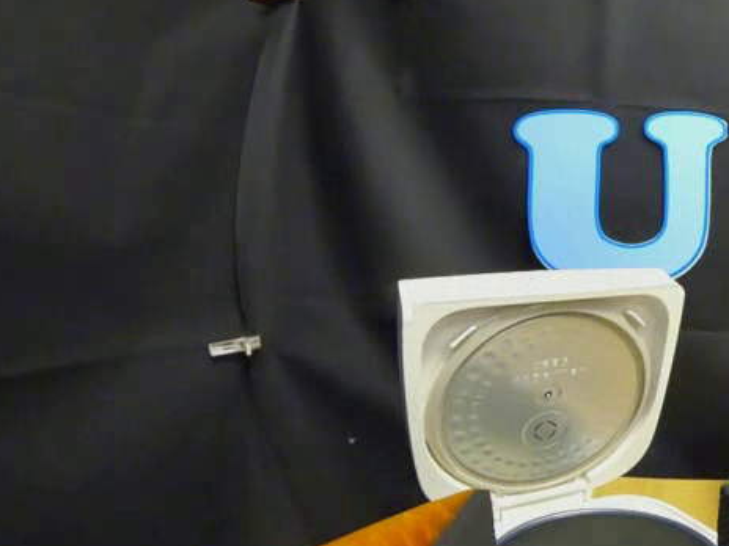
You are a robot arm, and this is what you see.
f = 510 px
Question: Not the pixel distance, the real one: how far is point (341, 50) from point (643, 396)? Use centimetres.
Answer: Roughly 82.1 centimeters

Question: Not the pixel distance, the real one: how far is point (362, 545) from point (519, 468)? Use centimetres.
Answer: Roughly 35.1 centimeters

Question: Not the pixel distance, the real one: how far is point (506, 195) from point (420, 520)? Use centimetres.
Answer: Roughly 69.9 centimeters

